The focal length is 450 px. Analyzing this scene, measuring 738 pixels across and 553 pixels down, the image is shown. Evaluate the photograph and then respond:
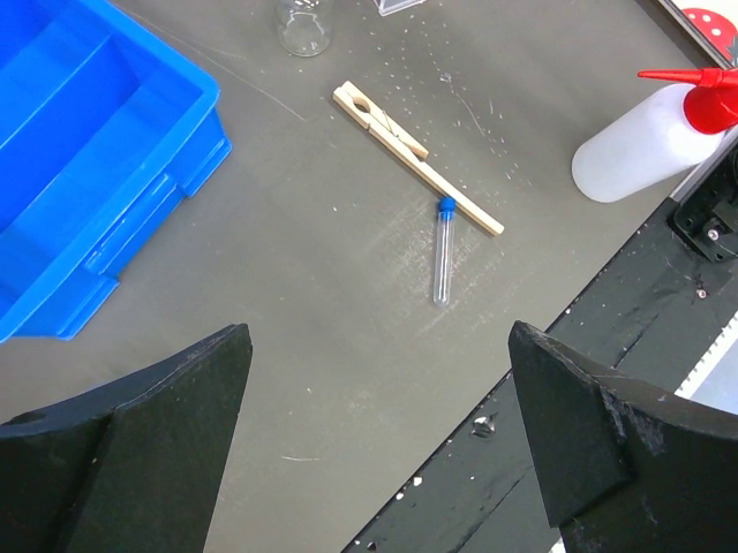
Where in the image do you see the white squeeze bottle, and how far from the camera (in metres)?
(634, 143), 0.325 metres

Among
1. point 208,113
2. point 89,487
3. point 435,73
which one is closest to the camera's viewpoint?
point 89,487

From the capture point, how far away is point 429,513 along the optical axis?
0.339 meters

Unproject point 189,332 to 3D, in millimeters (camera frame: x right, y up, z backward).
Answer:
(-137, -41, -333)

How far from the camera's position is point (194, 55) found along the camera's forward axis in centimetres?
36.3

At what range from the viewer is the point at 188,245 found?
34.1cm

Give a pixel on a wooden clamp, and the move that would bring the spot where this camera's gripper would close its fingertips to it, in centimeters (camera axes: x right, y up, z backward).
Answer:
[420, 169], offset (3.6, 10.6, -21.7)

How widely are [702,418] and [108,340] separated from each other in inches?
13.88

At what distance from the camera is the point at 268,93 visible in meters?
0.368

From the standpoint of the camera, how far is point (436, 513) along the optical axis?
0.339 meters

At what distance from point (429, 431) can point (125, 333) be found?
0.784ft

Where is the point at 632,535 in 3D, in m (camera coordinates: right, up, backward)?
(0.045, -0.045, -0.077)

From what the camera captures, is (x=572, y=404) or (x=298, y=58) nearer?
(x=572, y=404)

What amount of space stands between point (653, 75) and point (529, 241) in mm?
151

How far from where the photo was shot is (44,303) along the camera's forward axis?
24.6 cm

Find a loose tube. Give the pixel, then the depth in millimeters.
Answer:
(441, 252), 371 millimeters

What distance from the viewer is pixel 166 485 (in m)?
0.093

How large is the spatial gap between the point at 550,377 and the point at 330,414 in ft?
0.832

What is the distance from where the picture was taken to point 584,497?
0.307ft
